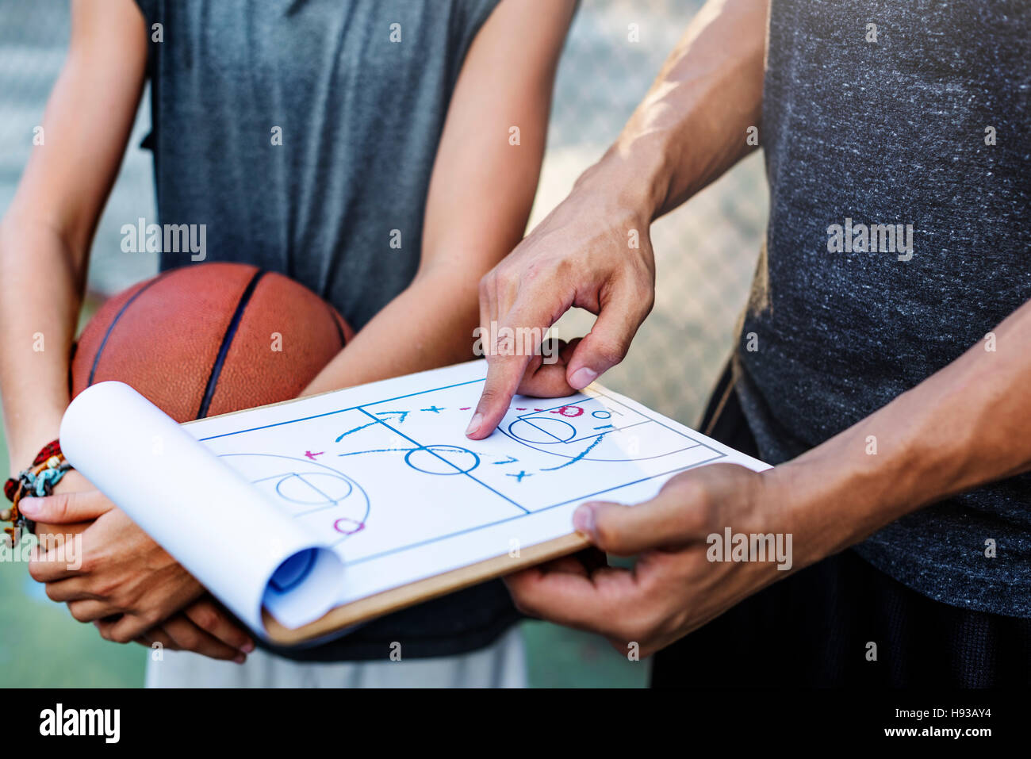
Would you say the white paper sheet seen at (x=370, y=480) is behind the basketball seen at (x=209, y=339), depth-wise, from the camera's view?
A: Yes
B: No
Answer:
B
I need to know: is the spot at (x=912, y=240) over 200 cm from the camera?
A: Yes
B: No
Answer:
B
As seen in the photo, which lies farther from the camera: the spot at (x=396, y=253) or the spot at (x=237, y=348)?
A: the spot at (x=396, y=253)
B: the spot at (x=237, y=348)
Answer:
A
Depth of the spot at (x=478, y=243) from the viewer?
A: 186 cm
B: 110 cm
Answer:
B
